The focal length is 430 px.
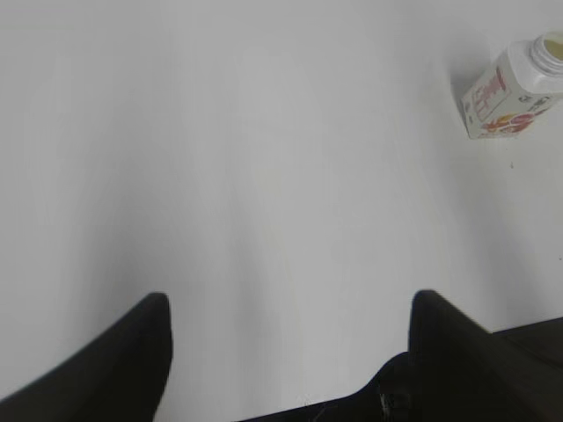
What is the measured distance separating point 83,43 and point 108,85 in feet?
0.199

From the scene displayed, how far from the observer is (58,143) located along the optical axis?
432 mm

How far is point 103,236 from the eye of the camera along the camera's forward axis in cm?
40.5

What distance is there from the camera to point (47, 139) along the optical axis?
1.420ft

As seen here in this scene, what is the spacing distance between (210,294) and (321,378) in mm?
121

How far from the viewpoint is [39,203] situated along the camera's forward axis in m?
0.411

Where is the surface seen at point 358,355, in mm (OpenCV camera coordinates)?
(68, 140, 383)

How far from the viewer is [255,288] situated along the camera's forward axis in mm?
397

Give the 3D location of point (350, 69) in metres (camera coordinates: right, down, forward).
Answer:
(0.077, -0.142, 0.482)

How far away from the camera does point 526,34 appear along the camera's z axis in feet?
1.683

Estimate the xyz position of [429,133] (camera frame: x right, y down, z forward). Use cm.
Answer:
(15.7, -6.7, 46.1)

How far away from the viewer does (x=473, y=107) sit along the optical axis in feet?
1.474

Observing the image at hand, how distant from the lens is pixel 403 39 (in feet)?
1.636

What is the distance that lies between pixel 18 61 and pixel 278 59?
274 millimetres

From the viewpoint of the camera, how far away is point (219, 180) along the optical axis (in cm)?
43.0

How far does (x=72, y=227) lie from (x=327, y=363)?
0.264 metres

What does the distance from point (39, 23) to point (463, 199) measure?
0.487 m

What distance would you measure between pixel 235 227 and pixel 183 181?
0.070 m
